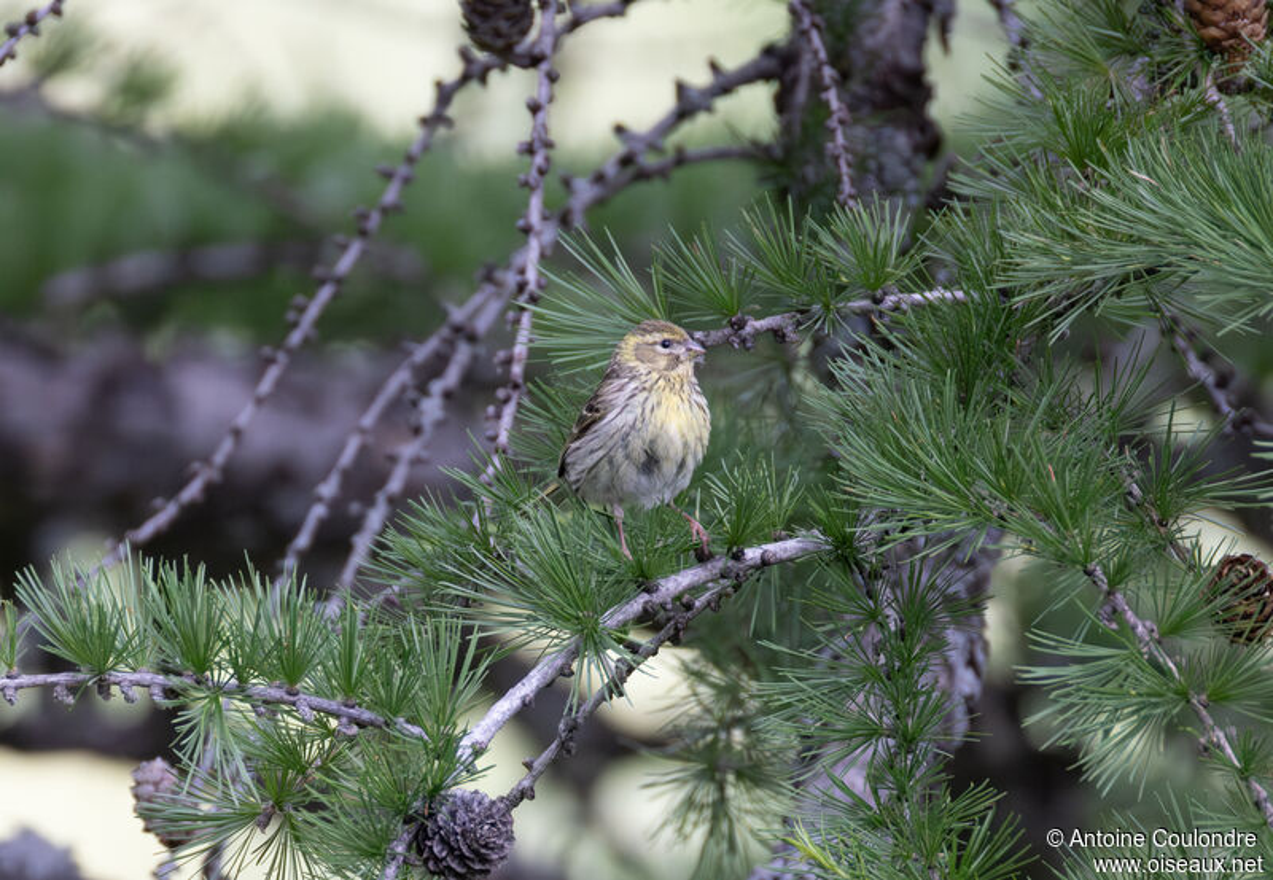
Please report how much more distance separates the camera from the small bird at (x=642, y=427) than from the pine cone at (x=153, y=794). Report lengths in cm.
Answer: About 18.5 centimeters.
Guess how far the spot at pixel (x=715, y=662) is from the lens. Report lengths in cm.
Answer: About 90.1 centimeters.
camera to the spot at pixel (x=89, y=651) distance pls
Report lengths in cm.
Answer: About 62.6 centimeters.
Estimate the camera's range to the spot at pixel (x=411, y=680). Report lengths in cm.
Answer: About 64.7 centimeters.
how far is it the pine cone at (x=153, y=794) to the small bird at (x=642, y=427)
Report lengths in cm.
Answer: About 28.4 centimeters.
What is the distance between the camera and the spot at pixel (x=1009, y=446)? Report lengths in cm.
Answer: About 64.5 centimeters.
